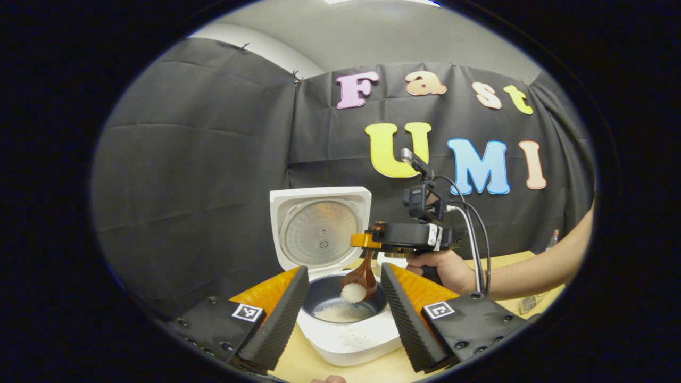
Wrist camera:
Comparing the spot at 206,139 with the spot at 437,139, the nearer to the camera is the spot at 206,139.
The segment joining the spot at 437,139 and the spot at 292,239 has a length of eighty-three centimetres.
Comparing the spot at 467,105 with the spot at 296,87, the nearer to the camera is the spot at 467,105.
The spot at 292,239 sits thirty-eight centimetres from the camera.
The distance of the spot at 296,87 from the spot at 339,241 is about one hundred thirty centimetres.
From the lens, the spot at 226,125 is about sixty-six centimetres away.
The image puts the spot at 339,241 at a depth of forty-six centimetres.
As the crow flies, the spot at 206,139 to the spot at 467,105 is one hundred thirty-eight centimetres.
